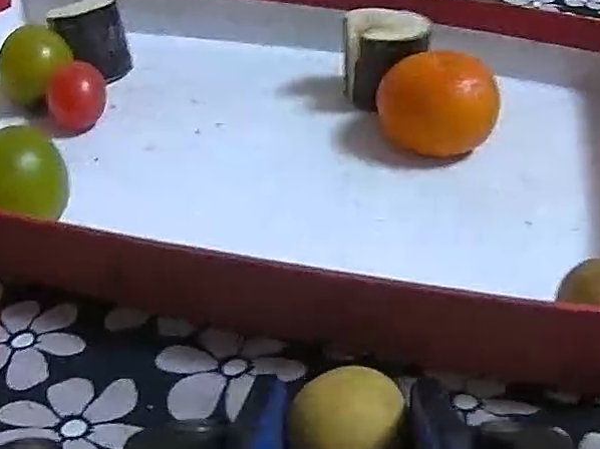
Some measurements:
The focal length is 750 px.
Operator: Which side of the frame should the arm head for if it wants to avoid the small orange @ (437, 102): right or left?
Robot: Left.
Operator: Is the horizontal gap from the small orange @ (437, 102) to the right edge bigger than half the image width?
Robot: No.
